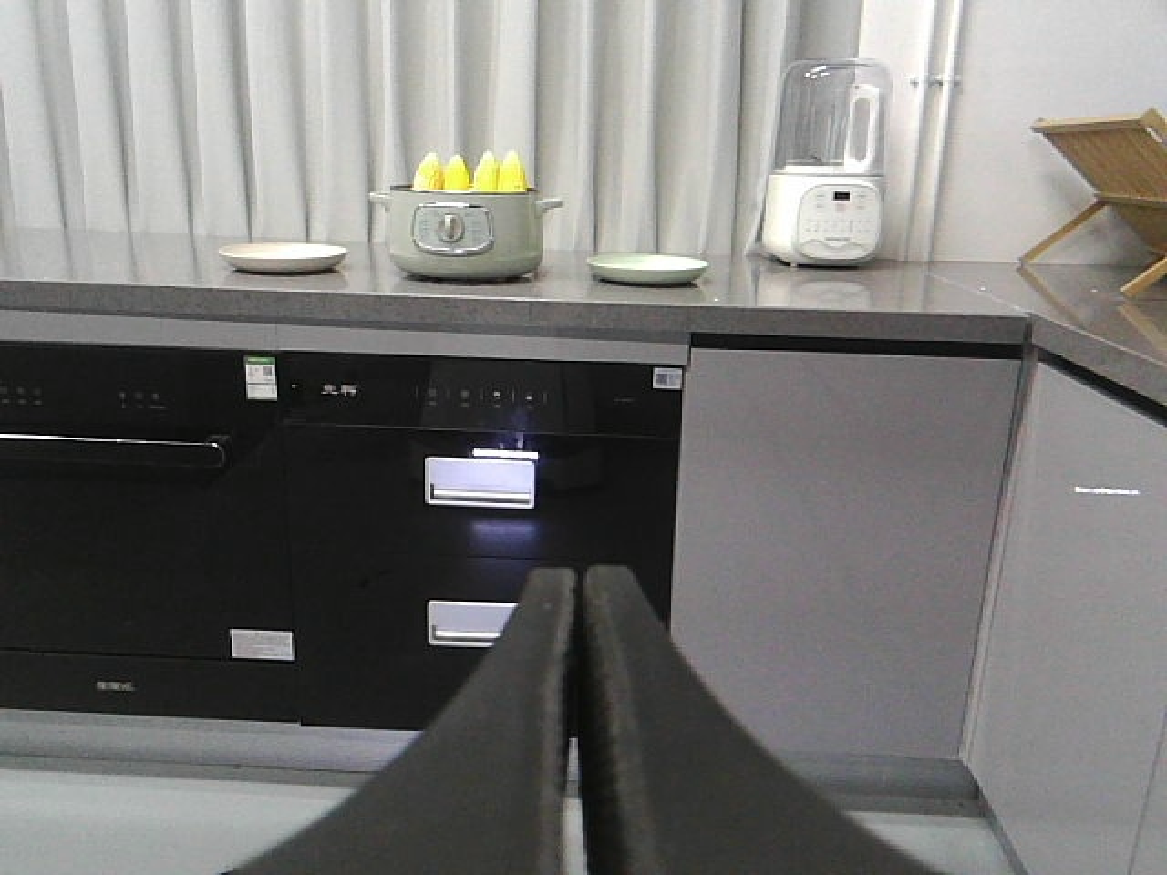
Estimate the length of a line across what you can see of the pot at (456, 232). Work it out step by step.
True size ≈ 23.3 cm
Edge pixels: (390, 231), (543, 235)
Apparent size = √((543 − 390)² + (235 − 231)²) = 153 px
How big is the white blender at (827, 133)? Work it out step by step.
True size ≈ 35.5 cm
Edge pixels: (820, 263), (831, 61)
Apparent size = √((831 − 820)² + (263 − 61)²) = 202 px
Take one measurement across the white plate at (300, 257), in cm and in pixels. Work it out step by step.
True size ≈ 17.8 cm
Edge pixels: (223, 257), (343, 257)
Apparent size = 343 − 223 = 120 px
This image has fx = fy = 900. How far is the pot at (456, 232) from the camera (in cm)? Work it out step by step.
Depth = focal length × true size ÷ apparent size = 900 × 23.3 ÷ 153 = 137.1 cm
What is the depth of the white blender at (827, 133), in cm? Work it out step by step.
Depth = focal length × true size ÷ apparent size = 900 × 35.5 ÷ 202 = 158.2 cm
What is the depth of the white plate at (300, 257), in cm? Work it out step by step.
Depth = focal length × true size ÷ apparent size = 900 × 17.8 ÷ 120 = 133.5 cm
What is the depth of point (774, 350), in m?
1.267
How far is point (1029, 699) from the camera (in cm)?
122.0
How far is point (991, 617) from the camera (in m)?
1.347
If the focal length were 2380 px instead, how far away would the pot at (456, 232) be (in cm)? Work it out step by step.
Depth = focal length × true size ÷ apparent size = 2380 × 23.3 ÷ 153 = 362.4 cm
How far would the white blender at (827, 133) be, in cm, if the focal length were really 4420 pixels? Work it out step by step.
Depth = focal length × true size ÷ apparent size = 4420 × 35.5 ÷ 202 = 776.8 cm
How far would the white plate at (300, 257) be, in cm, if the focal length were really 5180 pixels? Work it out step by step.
Depth = focal length × true size ÷ apparent size = 5180 × 17.8 ÷ 120 = 768.4 cm
